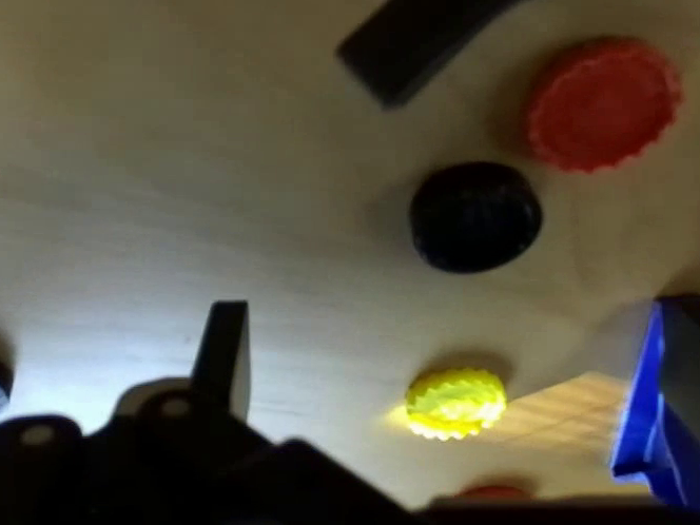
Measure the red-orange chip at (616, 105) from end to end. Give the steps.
Physical span: about 3.3 cm
Opposite edges: (522, 105), (678, 105)
Span in pixels = 678 - 522 = 156 px
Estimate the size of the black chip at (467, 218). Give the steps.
Physical span: about 3.0 cm
Opposite edges: (410, 230), (540, 204)
Span in pixels = sqrt((540 - 410)^2 + (230 - 204)^2) = 133 px
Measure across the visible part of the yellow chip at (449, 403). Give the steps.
Physical span: about 3.3 cm
Opposite edges: (402, 408), (507, 399)
Span in pixels = sqrt((507 - 402)^2 + (408 - 399)^2) = 105 px
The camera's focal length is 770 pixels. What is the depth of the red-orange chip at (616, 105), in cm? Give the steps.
Distance = focal length * physical span / span in pixels = 770 * 3.3 / 156 = 16.3 cm
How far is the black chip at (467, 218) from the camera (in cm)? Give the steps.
Distance = focal length * physical span / span in pixels = 770 * 3.0 / 133 = 17.4 cm
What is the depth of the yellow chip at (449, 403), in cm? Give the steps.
Distance = focal length * physical span / span in pixels = 770 * 3.3 / 105 = 24.2 cm
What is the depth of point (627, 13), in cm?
15.3
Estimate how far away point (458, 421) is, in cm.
24.8
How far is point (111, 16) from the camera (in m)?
0.14
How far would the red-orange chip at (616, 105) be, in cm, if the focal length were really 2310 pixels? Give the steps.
Distance = focal length * physical span / span in pixels = 2310 * 3.3 / 156 = 48.9 cm
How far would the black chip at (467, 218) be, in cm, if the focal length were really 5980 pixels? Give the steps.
Distance = focal length * physical span / span in pixels = 5980 * 3.0 / 133 = 134.9 cm
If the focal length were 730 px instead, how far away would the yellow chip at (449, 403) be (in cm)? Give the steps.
Distance = focal length * physical span / span in pixels = 730 * 3.3 / 105 = 22.9 cm
